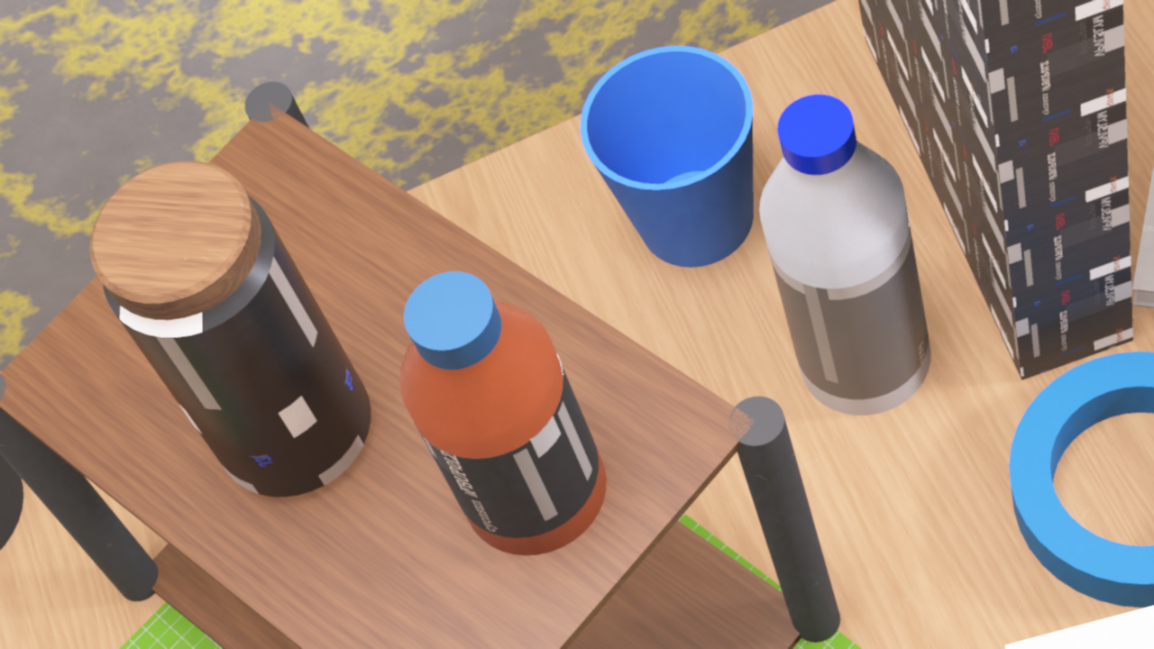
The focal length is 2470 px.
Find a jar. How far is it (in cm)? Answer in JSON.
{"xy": [231, 327], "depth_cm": 83.2}
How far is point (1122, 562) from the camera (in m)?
1.023
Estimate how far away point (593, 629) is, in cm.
107.7
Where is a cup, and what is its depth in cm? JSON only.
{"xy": [672, 141], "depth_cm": 117.5}
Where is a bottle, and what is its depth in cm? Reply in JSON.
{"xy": [844, 262], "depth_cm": 100.1}
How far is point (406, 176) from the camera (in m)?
1.552
